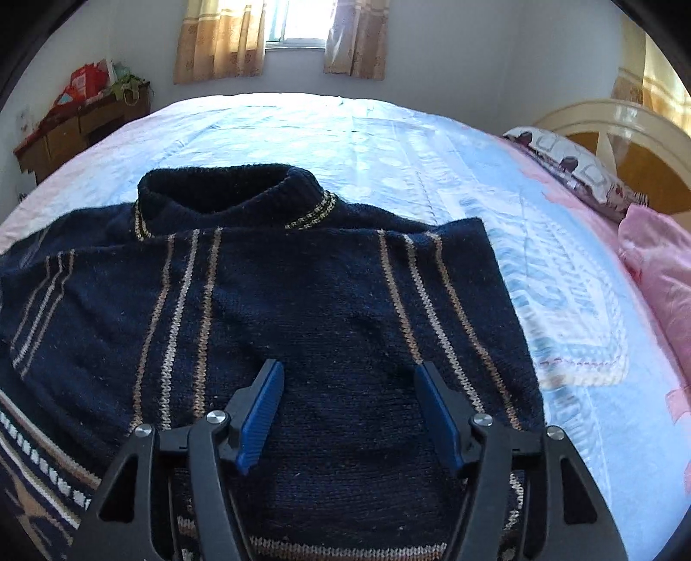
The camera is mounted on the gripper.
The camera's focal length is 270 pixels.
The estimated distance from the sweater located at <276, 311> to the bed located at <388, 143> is 40 cm.
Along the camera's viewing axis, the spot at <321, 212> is 17 cm out.
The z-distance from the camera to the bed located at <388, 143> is 40 cm.
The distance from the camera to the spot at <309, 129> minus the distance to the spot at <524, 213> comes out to 9 cm.
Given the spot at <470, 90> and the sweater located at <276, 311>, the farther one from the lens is the spot at <470, 90>.
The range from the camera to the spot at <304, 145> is 34 cm.
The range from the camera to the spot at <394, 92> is 146 cm.
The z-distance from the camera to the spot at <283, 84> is 140 cm.
